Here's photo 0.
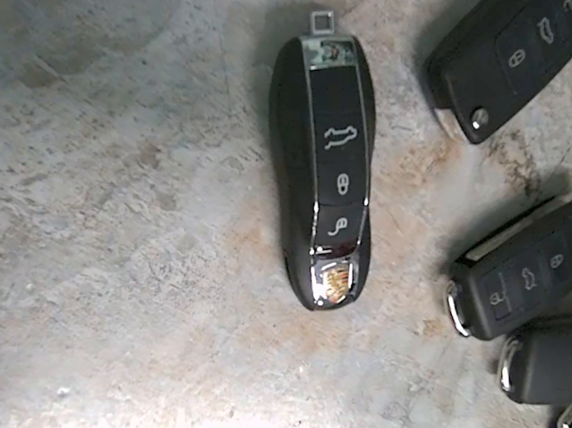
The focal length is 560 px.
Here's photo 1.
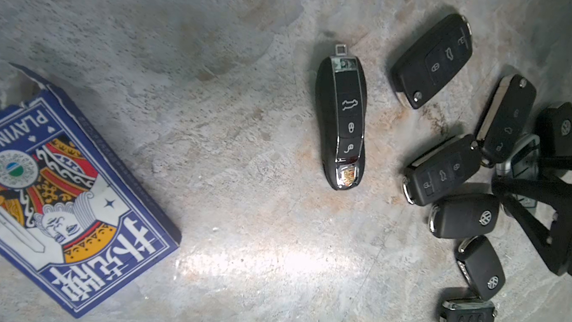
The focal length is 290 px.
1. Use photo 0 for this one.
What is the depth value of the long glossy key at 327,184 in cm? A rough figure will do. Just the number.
16
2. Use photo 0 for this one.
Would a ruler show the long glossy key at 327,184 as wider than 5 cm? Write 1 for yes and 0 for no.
0
